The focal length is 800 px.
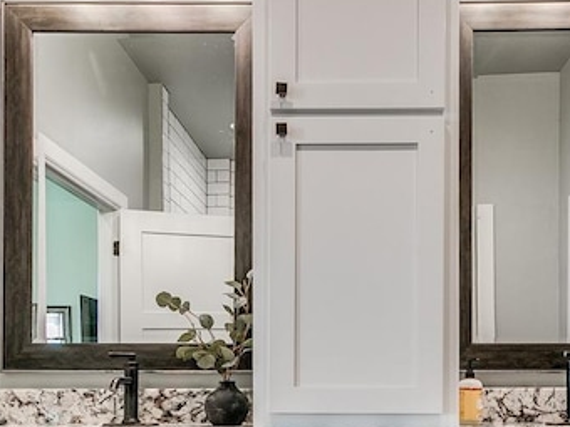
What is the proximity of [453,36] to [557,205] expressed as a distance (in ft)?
1.95

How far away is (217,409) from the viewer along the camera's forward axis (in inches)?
78.8

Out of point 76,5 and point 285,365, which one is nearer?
point 285,365

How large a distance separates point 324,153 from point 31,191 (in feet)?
2.96

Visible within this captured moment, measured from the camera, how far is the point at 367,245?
1843mm

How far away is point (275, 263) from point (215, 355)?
14.0 inches

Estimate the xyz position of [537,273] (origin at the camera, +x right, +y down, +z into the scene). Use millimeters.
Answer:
(692, 164, 2145)

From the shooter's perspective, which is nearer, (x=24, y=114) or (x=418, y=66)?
(x=418, y=66)

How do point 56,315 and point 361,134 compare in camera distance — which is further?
point 56,315

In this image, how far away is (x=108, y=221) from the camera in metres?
2.28

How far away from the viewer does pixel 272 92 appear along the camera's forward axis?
190 centimetres

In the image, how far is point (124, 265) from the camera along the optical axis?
2.26 metres

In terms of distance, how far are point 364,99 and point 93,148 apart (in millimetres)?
856

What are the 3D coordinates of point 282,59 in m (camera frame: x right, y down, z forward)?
(0.00, -0.36, 1.91)

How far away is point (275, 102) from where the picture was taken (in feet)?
6.21

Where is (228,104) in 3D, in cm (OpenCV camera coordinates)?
(-15, -30, 231)

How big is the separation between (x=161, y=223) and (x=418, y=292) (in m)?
0.81

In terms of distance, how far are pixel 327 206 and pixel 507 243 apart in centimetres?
60

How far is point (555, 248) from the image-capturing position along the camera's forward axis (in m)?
2.15

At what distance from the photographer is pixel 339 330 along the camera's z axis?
72.0 inches

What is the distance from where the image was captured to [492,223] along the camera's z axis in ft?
7.16
